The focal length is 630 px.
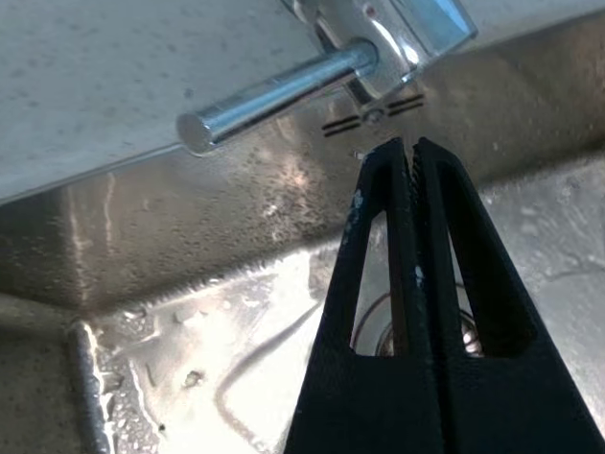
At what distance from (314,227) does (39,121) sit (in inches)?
8.18

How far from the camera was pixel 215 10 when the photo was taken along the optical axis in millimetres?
287

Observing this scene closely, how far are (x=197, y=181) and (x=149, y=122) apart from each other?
0.05 m

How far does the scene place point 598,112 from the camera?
389 millimetres

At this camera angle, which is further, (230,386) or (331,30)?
(230,386)

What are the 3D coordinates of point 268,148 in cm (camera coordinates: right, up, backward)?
(-1.6, 4.0, -31.6)

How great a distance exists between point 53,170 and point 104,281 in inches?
6.13

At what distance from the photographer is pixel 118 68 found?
0.29 meters

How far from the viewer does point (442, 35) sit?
0.18m

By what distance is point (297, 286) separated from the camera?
479 mm

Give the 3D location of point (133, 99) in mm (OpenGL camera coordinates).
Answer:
(-76, 58, -288)

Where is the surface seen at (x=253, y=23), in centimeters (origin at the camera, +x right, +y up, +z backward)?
(-2.2, 9.3, -28.3)

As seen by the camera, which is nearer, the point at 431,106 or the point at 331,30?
the point at 331,30

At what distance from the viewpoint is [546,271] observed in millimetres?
454

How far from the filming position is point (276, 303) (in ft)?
1.57

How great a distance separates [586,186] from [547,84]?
6.25 inches

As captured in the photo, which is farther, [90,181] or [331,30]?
[90,181]

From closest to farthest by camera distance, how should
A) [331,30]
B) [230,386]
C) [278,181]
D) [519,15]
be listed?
[331,30], [519,15], [278,181], [230,386]

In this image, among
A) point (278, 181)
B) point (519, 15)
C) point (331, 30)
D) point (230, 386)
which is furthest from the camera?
point (230, 386)

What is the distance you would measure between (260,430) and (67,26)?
30.3 centimetres

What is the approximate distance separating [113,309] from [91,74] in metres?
0.24

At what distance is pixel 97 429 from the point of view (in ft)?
1.56

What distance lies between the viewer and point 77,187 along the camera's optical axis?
301 millimetres
